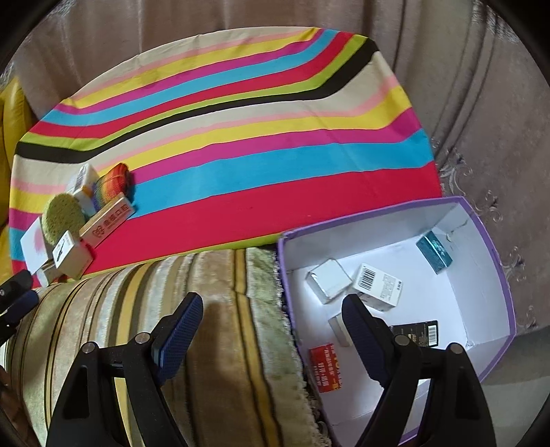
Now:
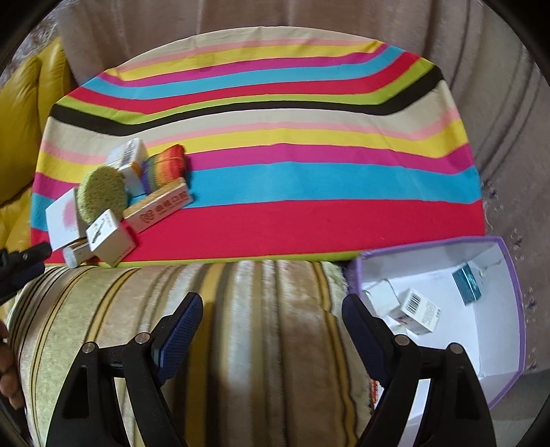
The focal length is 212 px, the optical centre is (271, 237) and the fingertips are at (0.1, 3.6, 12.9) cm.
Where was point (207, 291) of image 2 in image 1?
[133, 286]
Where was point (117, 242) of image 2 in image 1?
[77, 258]
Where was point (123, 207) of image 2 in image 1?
[80, 227]
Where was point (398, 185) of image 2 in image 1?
[330, 161]
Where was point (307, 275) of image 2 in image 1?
[222, 261]
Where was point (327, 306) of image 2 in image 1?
[240, 288]
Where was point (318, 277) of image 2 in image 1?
[235, 262]
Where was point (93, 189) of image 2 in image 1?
[53, 215]
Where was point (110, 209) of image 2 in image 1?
[68, 230]
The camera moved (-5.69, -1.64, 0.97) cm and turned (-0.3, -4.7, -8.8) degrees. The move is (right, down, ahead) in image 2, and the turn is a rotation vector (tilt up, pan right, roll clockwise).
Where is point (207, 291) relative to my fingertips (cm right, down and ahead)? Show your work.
In image 1: (133, 286)
Lens distortion: too large to triangulate
Estimated depth ≈ 13.7 cm
Right of the camera ≈ -4.4 cm
Down from the camera ≈ 3.7 cm
Offset = (right, down, depth) − fingertips = (-4.4, 3.7, 13.7) − (0.1, 3.6, 12.9) = (-4.5, 0.1, 0.8) cm
Between the fingers? maybe
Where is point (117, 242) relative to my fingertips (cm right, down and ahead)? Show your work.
In image 1: (77, 258)
Lens distortion: too large to triangulate
Estimated depth ≈ 18.0 cm
Right of the camera ≈ -16.1 cm
Down from the camera ≈ 0.5 cm
Offset = (right, down, depth) − fingertips = (-16.1, 0.5, 18.0) − (0.1, 3.6, 12.9) = (-16.2, -3.1, 5.1) cm
Between the fingers? no
